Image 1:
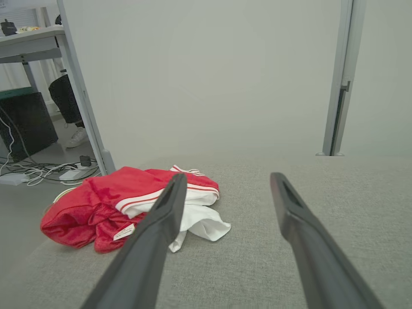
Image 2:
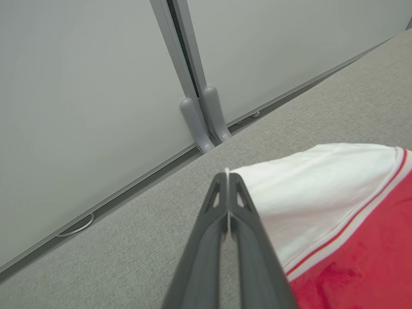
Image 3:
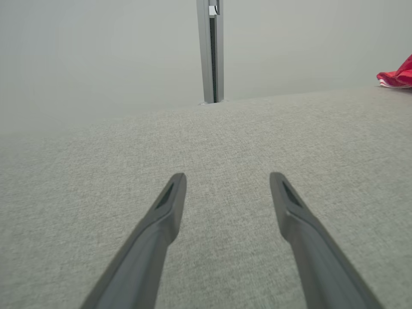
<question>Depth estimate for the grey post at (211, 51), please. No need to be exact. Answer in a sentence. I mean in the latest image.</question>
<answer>From where the picture was taken, the grey post at (211, 51) is about 61cm away.</answer>
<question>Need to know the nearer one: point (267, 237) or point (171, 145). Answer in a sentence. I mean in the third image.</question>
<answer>Comparing point (267, 237) with point (171, 145), the nearer to the camera is point (267, 237).</answer>
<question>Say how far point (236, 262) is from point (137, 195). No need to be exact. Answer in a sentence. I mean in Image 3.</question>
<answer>distance from point (236, 262) to point (137, 195) is roughly 9cm</answer>
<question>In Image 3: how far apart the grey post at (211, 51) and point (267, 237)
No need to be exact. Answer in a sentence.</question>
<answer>The Euclidean distance from the grey post at (211, 51) to point (267, 237) measures 60cm.</answer>
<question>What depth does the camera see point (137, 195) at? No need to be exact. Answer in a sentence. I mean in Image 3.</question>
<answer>Measured from the camera, point (137, 195) is 17cm away.</answer>
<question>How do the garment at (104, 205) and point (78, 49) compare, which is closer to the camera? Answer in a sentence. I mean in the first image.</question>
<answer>Of point (78, 49) and the garment at (104, 205), the one nearer the lens is the garment at (104, 205).</answer>
